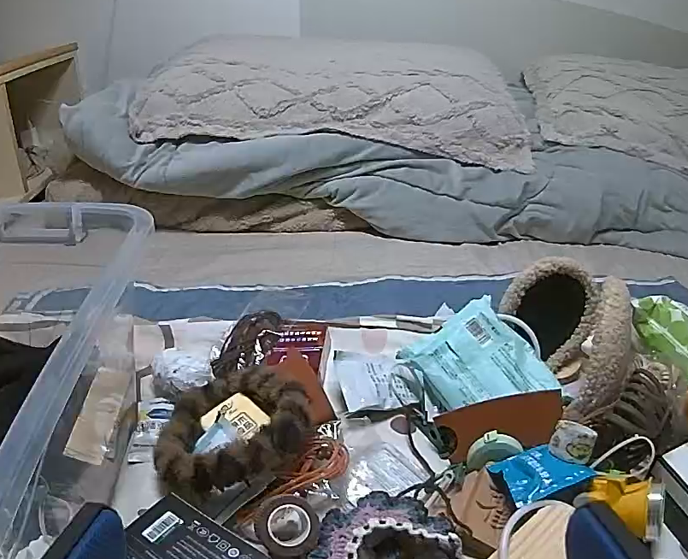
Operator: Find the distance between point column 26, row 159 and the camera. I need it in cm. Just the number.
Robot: 100.0
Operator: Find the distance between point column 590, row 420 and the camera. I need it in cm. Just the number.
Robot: 37.9
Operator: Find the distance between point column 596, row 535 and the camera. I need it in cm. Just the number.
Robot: 8.8
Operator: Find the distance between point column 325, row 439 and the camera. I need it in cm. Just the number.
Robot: 40.0
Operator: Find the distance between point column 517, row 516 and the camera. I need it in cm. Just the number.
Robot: 31.7
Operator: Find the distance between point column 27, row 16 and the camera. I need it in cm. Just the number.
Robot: 103.1
